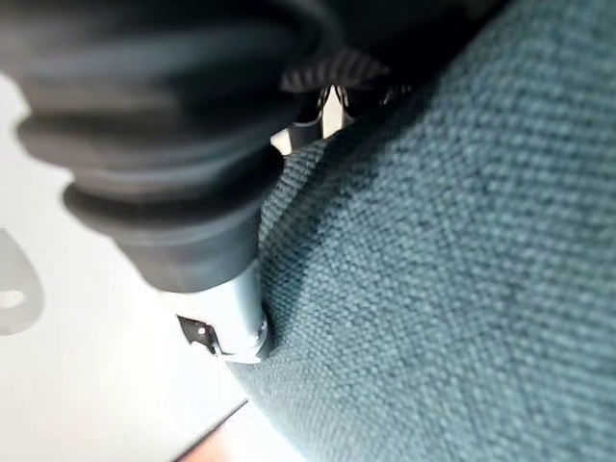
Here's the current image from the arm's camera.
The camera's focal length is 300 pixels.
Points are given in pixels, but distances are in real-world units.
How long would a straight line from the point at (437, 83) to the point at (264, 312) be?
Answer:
9.0 centimeters.
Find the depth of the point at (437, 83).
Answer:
7.6 centimeters.
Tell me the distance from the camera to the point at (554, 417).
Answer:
9.5 centimeters.
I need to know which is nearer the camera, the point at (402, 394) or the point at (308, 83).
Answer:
The point at (308, 83).
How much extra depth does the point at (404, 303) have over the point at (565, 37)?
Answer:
4.9 centimeters.
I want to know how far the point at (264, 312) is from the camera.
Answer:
11.6 centimeters.
